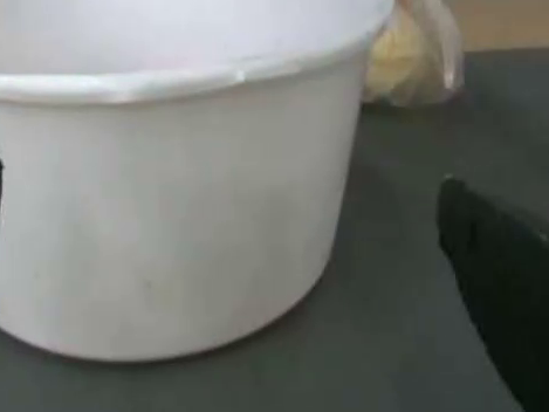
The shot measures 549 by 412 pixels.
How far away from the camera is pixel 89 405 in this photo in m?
0.207

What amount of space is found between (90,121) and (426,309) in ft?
0.513

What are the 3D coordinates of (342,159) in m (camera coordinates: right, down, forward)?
(0.027, -0.015, 0.249)

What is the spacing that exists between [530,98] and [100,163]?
39.3cm

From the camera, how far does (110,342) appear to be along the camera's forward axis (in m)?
0.218

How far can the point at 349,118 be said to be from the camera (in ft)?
0.787

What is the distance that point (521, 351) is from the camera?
0.114 metres

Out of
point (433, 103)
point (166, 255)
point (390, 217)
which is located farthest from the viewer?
point (433, 103)

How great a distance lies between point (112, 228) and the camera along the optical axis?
0.196m

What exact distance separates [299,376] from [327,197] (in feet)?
0.188

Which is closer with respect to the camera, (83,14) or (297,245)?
(297,245)

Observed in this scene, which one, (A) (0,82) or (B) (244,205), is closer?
(A) (0,82)

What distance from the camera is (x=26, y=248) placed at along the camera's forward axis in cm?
20.3

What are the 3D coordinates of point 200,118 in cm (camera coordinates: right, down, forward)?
(-2.4, -2.1, 18.5)

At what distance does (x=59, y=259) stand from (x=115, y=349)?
0.037 m

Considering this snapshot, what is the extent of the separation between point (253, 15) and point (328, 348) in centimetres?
17.1

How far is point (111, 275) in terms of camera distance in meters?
0.205

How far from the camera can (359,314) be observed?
255 mm

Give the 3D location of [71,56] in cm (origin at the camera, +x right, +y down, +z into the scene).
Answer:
(-13.1, -7.3, 35.2)

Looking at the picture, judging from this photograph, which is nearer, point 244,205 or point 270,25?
point 244,205

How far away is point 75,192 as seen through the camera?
188mm

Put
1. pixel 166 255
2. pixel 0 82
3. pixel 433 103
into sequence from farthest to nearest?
pixel 433 103 > pixel 166 255 > pixel 0 82

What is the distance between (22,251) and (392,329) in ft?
0.495
